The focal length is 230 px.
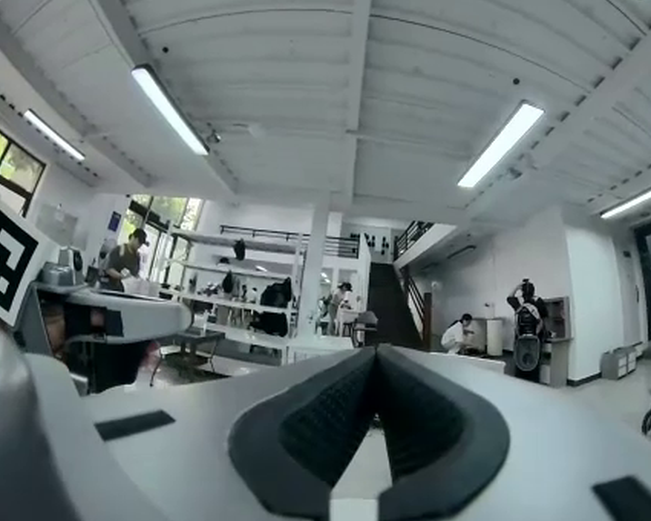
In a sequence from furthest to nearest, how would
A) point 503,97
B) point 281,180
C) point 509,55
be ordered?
point 281,180 → point 503,97 → point 509,55

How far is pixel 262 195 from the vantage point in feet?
11.782

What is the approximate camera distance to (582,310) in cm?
199.7

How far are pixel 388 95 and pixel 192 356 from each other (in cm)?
328.0

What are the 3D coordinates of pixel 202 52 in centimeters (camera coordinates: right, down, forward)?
(-113.5, -165.9, 144.6)

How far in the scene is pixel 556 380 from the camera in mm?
2010

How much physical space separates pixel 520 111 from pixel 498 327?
12.369ft

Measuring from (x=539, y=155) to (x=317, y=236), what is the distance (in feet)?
10.005

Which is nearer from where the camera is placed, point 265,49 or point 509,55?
point 509,55

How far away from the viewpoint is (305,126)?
7.239ft

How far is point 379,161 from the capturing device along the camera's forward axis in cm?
257.2

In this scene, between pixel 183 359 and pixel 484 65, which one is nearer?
pixel 484 65

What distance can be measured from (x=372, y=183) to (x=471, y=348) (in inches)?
141.69

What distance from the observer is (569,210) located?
7.466 ft

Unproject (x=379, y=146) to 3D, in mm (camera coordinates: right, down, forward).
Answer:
(557, -1262, 2301)

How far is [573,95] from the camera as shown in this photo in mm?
923

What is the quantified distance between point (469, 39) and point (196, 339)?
3367 millimetres

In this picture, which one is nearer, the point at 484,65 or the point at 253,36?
the point at 484,65

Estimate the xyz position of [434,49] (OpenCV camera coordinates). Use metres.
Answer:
(0.700, -1.503, 1.116)

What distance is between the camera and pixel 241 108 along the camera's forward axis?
2.066m

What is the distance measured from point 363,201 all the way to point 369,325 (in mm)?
2664

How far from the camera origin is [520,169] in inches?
67.74

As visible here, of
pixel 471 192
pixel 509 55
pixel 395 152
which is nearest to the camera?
pixel 509 55
